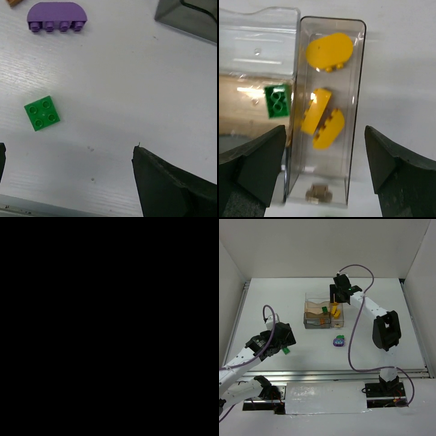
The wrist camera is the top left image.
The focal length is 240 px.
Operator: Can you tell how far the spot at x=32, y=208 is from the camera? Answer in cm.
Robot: 28.2 cm.
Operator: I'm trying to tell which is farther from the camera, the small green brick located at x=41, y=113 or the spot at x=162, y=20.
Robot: The spot at x=162, y=20.
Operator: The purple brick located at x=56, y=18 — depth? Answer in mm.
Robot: 245 mm.
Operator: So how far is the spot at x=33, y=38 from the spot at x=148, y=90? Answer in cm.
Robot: 15.4 cm.
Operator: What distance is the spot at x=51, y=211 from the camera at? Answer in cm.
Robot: 28.9 cm.
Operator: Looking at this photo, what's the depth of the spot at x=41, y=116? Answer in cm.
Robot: 25.8 cm.
